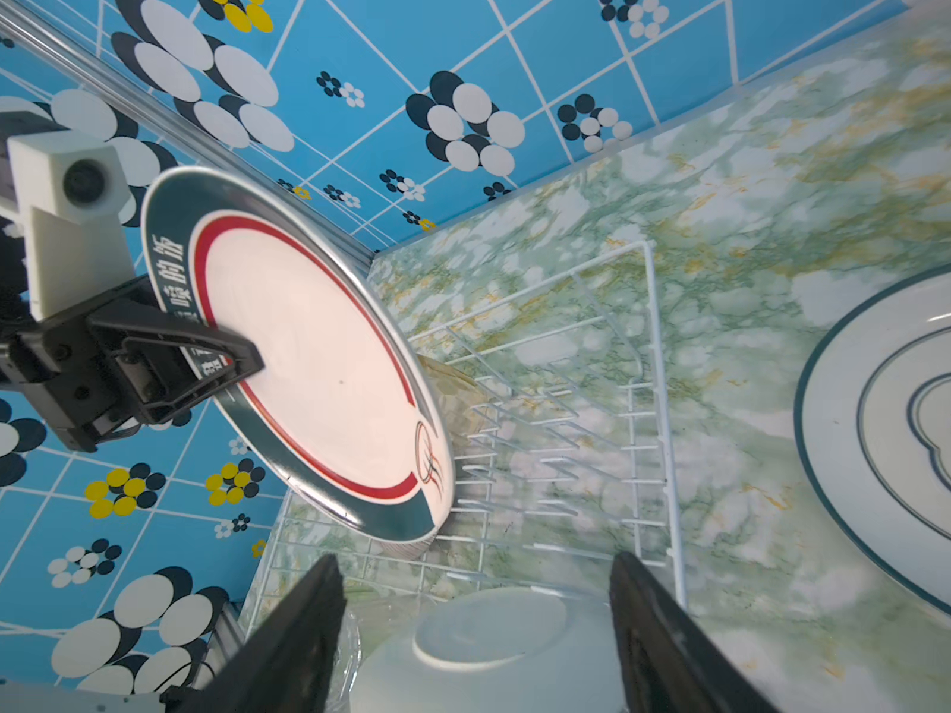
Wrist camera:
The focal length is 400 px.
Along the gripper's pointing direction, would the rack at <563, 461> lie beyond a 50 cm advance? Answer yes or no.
No
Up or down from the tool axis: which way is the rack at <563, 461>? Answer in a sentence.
For pointing at the rack at <563, 461>, the required vertical shift in the end effector's frame is down.
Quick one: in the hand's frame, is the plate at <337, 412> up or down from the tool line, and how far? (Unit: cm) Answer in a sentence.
The up/down move of the end effector in its own frame that lines it up with the plate at <337, 412> is 3.5 cm down.
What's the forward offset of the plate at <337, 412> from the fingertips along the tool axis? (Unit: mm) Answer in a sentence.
The remaining forward travel before the fingers are even with the plate at <337, 412> is 110 mm.
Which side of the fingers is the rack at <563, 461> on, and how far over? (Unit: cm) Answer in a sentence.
The sideways correction needed to align the end effector with the rack at <563, 461> is 8.5 cm right.
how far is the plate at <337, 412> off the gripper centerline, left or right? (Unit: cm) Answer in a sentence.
Seen from the wrist camera, the plate at <337, 412> is offset from the fingertips by 6.9 cm left.
